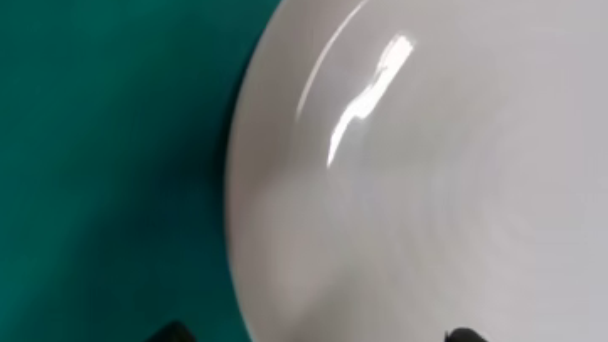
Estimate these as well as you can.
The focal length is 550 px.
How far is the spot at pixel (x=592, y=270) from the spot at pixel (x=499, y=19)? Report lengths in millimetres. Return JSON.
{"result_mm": 79}
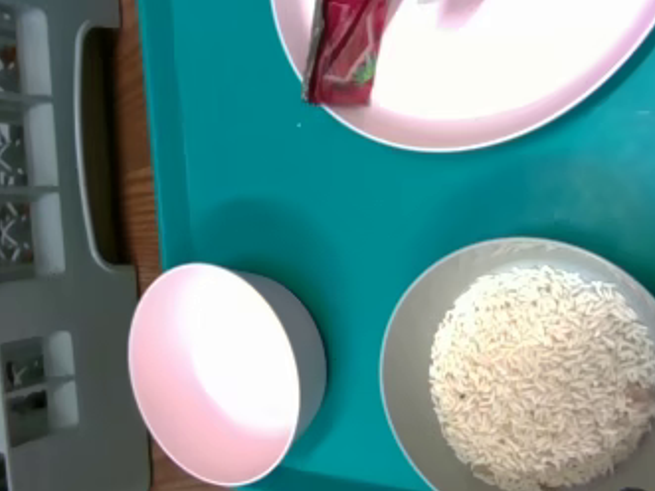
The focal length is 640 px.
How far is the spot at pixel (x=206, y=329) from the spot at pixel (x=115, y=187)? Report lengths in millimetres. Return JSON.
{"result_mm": 128}
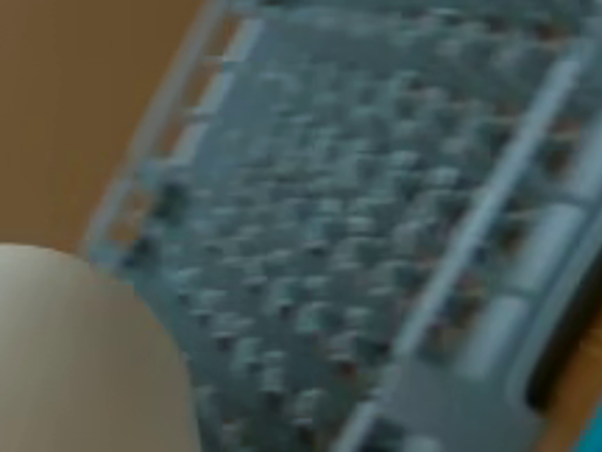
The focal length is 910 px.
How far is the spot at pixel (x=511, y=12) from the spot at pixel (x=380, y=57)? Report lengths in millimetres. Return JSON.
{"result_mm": 126}
